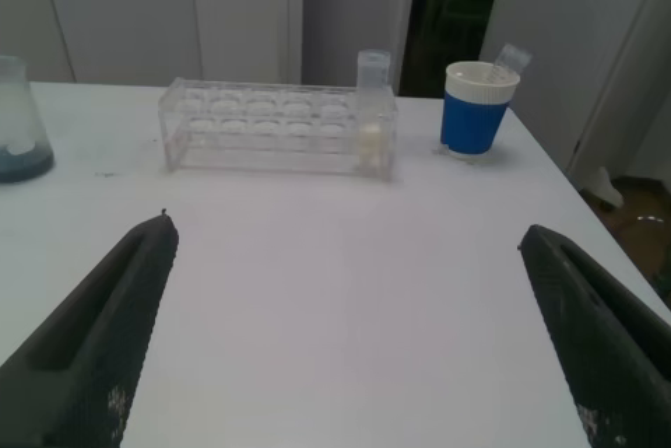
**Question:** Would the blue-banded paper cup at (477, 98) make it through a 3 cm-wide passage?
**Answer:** no

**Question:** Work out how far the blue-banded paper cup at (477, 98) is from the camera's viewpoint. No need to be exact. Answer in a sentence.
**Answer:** Seen from the camera, the blue-banded paper cup at (477, 98) lies at a depth of 19 in.

